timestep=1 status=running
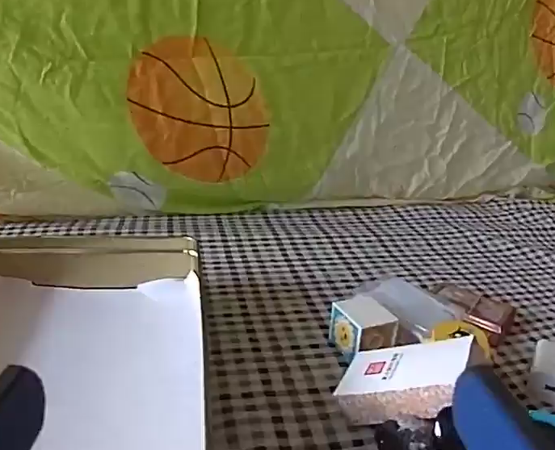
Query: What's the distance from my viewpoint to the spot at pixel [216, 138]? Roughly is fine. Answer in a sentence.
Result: The spot at pixel [216, 138] appears at a camera distance of 52 cm.
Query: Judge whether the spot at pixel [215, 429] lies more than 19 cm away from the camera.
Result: Yes.
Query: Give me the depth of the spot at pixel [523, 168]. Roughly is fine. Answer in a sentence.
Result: The camera sees the spot at pixel [523, 168] at a depth of 67 cm.
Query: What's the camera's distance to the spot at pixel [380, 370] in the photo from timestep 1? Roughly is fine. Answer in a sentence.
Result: Seen from the camera, the spot at pixel [380, 370] in the photo from timestep 1 lies at a depth of 26 cm.
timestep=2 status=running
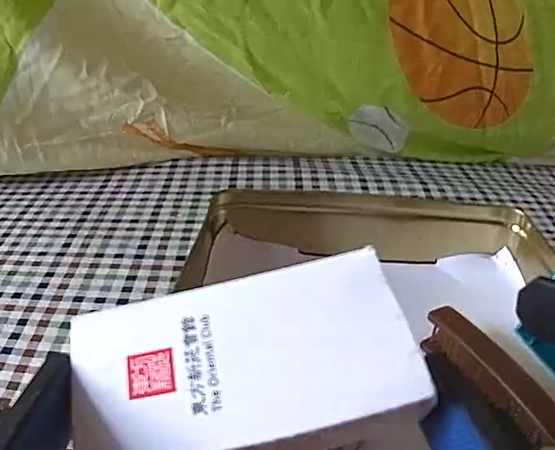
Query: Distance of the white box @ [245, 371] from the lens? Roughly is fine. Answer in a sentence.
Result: From the look of it, the white box @ [245, 371] is 10 cm from the camera.
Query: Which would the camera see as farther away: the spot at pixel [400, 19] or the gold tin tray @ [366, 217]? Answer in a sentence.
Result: As for the spot at pixel [400, 19] and the gold tin tray @ [366, 217], the farther away is the spot at pixel [400, 19].
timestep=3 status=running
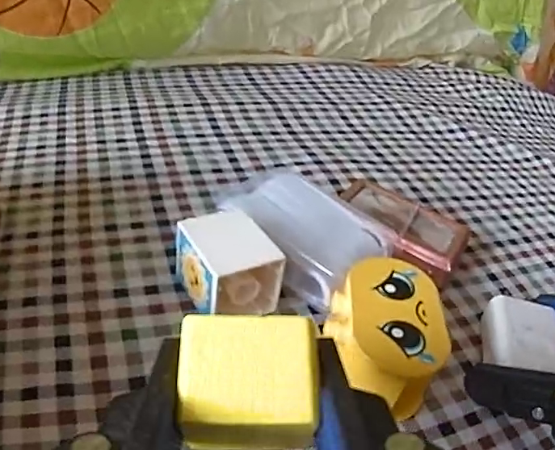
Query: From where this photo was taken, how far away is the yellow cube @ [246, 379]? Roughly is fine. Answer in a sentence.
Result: Seen from the camera, the yellow cube @ [246, 379] lies at a depth of 10 cm.
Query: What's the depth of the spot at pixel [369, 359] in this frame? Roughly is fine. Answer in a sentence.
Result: The camera sees the spot at pixel [369, 359] at a depth of 16 cm.
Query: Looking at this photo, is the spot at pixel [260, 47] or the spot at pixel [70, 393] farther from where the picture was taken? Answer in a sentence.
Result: Seen from the camera, of the spot at pixel [260, 47] and the spot at pixel [70, 393] the further one is the spot at pixel [260, 47].
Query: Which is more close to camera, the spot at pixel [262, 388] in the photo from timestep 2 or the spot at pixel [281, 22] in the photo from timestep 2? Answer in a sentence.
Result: In the depth comparison of the spot at pixel [262, 388] in the photo from timestep 2 and the spot at pixel [281, 22] in the photo from timestep 2, the closer one is the spot at pixel [262, 388] in the photo from timestep 2.
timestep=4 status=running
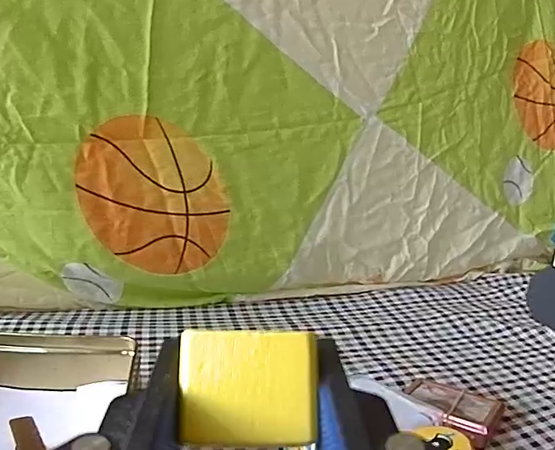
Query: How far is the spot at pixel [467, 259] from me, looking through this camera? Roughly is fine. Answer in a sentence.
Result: The camera sees the spot at pixel [467, 259] at a depth of 62 cm.
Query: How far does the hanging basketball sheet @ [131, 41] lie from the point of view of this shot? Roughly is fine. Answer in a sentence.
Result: The hanging basketball sheet @ [131, 41] lies at roughly 44 cm from the camera.
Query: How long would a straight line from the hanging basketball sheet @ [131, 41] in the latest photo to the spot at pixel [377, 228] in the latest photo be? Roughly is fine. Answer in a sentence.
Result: The distance separating the hanging basketball sheet @ [131, 41] in the latest photo and the spot at pixel [377, 228] in the latest photo is roughly 34 cm.
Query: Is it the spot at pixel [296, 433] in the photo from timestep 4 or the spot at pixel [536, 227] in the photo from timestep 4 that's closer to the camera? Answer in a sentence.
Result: Comparing how far the spot at pixel [296, 433] in the photo from timestep 4 and the spot at pixel [536, 227] in the photo from timestep 4 are from the camera, the nearer is the spot at pixel [296, 433] in the photo from timestep 4.
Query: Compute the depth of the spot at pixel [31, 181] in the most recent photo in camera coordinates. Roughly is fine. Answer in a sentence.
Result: The photo places the spot at pixel [31, 181] in the most recent photo at a depth of 43 cm.
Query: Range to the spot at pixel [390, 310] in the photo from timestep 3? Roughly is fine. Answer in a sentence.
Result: In camera coordinates, the spot at pixel [390, 310] in the photo from timestep 3 has a depth of 18 cm.
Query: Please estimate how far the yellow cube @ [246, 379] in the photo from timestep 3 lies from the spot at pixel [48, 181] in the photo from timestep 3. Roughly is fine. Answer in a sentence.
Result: Measured in 3D, the distance from the yellow cube @ [246, 379] in the photo from timestep 3 to the spot at pixel [48, 181] in the photo from timestep 3 is 22 cm.
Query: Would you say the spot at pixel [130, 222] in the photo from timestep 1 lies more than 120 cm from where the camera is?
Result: No.
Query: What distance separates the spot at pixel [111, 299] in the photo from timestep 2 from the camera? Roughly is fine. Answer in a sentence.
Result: The camera's distance to the spot at pixel [111, 299] in the photo from timestep 2 comes out to 28 cm.
